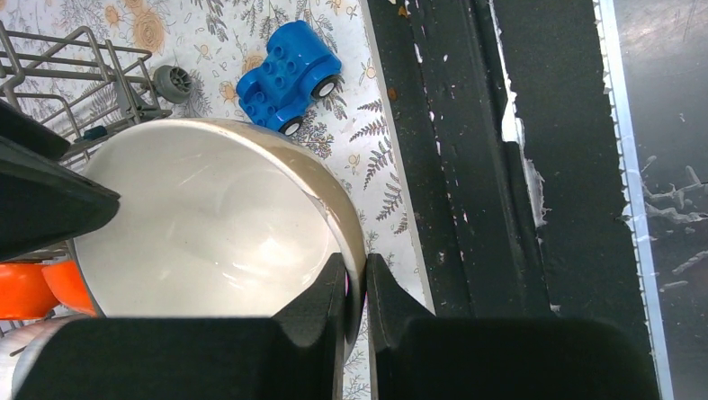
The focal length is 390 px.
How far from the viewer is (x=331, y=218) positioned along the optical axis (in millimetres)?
124

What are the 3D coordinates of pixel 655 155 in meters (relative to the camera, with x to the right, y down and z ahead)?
(0.195, -0.029, 0.242)

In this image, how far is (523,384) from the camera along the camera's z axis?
0.099 ft

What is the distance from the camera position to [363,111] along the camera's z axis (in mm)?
325

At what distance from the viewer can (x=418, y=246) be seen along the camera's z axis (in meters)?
0.329

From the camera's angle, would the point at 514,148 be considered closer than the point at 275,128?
Yes

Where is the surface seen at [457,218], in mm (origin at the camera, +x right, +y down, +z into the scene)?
(83, 15, 308)

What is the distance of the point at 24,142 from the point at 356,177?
23.0cm

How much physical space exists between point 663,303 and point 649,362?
47 mm

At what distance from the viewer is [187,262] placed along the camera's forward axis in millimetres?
186

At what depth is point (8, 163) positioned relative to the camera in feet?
0.339

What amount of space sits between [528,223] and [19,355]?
1.769ft

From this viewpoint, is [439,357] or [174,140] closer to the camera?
[439,357]

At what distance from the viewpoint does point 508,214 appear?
29.0cm

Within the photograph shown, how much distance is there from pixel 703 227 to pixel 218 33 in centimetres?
41.6

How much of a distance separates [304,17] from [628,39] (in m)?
0.240

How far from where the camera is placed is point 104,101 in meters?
0.458

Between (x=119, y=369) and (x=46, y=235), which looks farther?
(x=46, y=235)

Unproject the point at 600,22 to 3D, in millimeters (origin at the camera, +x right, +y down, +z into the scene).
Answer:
(157, -113, 242)

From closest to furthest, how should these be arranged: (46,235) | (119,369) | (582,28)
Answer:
1. (119,369)
2. (46,235)
3. (582,28)

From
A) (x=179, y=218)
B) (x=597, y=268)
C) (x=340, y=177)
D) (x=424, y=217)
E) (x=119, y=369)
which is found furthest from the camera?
(x=340, y=177)

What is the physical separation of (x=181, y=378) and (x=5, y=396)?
0.561 metres

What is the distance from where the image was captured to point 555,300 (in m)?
0.286
